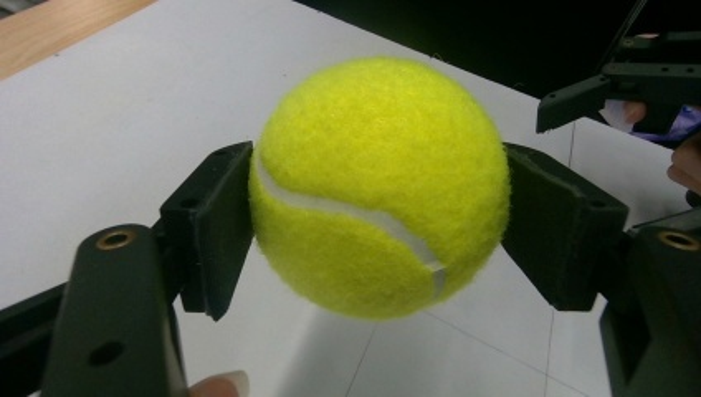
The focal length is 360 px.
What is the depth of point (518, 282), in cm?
22.2
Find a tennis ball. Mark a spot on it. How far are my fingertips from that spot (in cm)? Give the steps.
Where the fingertips would meet: at (365, 182), depth ≈ 10.8 cm
Tennis ball: at (377, 182), depth ≈ 7.1 cm
Forward = object depth - fingertip depth = 7.1 - 10.8 = -3.7 cm
Right of the fingertips ≈ 0.1 cm
Down from the fingertips ≈ 0.2 cm
Total distance = √(forward² + right² + down²) = √((-3.7)² + 0.1² + 0.2²) = 3.7 cm
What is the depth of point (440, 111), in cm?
7.7
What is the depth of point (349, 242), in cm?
7.5
